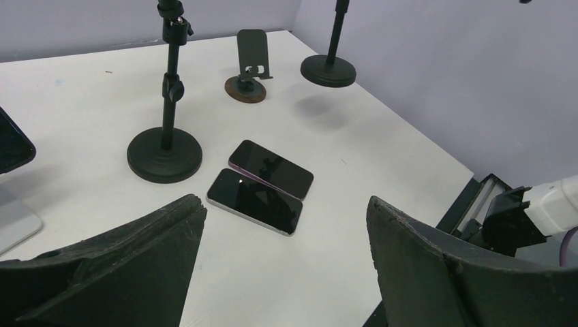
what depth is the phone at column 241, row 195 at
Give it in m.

The phone at column 241, row 195 sits about 0.464m away.

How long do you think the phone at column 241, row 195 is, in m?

I make the phone at column 241, row 195 about 0.144m.

